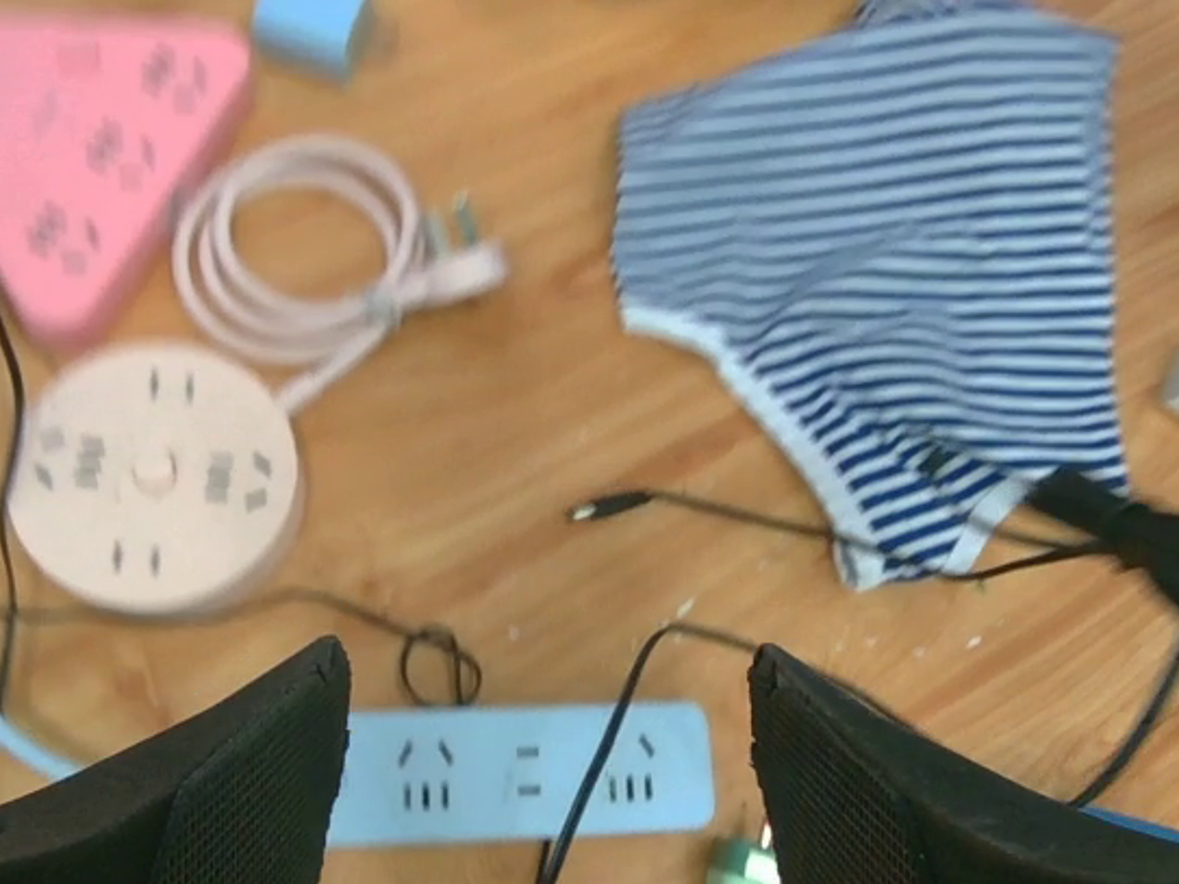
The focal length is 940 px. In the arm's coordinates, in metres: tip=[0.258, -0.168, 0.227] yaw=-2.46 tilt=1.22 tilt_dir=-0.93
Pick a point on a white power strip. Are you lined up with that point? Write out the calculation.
White power strip: at (463, 776)
Spot straight below the gripper: (477, 765)
Gap right in the picture ~ -0.005 m
Gap up in the picture ~ -0.004 m
Picture right, in the arm's axes = (cos(yaw), sin(yaw)) = (cos(-2.46), sin(-2.46)) = (-0.777, -0.630)
Picture up, in the arm's axes = (-sin(yaw), cos(yaw)) = (0.630, -0.777)
Move = gap right * picture right + gap up * picture up = -0.005 * (-0.777, -0.630) + (-0.004) * (0.630, -0.777) = (0.001, 0.006) m
Goal = tip + move = (0.258, -0.168) + (0.001, 0.006) = (0.259, -0.162) m
Distance to move = sqrt(0.001**2 + 0.006**2) = 0.006 m
Lined up (within 0.02 m)? 0.006 < 0.02, so yes
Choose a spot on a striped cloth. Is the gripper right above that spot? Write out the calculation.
Striped cloth: at (865, 216)
Spot straight below the gripper: (477, 765)
Gap right in the picture ~ 0.163 m
Gap up in the picture ~ 0.247 m
Picture right, in the arm's axes = (cos(yaw), sin(yaw)) = (cos(-2.46), sin(-2.46)) = (-0.777, -0.630)
Picture up, in the arm's axes = (-sin(yaw), cos(yaw)) = (0.630, -0.777)
Move = gap right * picture right + gap up * picture up = 0.163 * (-0.777, -0.630) + 0.247 * (0.630, -0.777) = (0.029, -0.295) m
Goal = tip + move = (0.258, -0.168) + (0.029, -0.295) = (0.287, -0.463) m
Distance to move = sqrt(0.029**2 + (-0.295)**2) = 0.296 m
Lined up (within 0.02 m)? 0.296 >= 0.02, so no
